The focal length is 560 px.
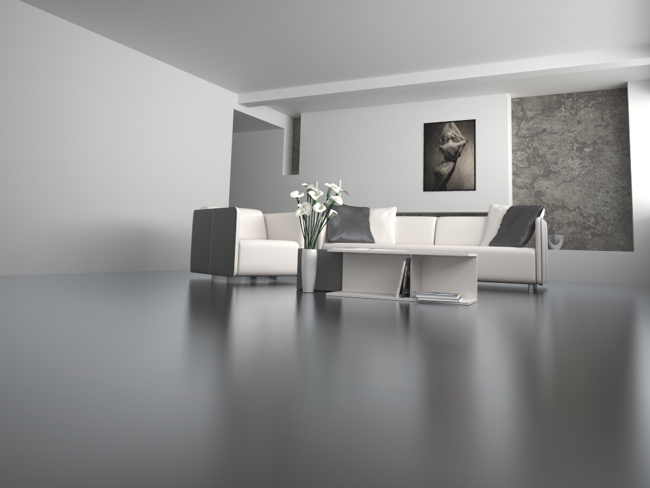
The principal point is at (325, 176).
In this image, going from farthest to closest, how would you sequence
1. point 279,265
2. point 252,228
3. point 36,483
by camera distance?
point 252,228 → point 279,265 → point 36,483

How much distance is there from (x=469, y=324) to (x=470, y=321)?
0.41 feet

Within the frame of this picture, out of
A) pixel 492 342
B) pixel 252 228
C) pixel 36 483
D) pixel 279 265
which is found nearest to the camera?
pixel 36 483

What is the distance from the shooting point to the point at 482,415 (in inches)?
44.1

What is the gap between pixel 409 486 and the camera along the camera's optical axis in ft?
2.54

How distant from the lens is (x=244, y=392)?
4.09 feet

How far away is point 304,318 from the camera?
2.56m

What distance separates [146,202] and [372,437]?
591cm

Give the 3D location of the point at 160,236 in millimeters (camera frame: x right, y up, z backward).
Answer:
(-1959, -703, -6647)

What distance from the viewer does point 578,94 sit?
24.6ft

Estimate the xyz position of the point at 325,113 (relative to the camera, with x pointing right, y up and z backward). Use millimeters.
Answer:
(5, 1014, -8943)

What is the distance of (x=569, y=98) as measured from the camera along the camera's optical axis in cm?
756

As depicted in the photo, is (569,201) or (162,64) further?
(569,201)

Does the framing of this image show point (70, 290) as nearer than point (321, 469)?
No

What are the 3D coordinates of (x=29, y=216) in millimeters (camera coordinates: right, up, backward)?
(-2731, -371, -5166)

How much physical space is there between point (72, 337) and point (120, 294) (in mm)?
1646

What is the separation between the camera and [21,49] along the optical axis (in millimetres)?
5147

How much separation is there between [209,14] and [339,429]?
489 centimetres

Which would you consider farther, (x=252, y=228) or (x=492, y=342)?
(x=252, y=228)

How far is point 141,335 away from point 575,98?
7042 mm

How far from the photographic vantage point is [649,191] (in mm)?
6750

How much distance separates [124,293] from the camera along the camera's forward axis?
352cm

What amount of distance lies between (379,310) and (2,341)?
1.81 metres
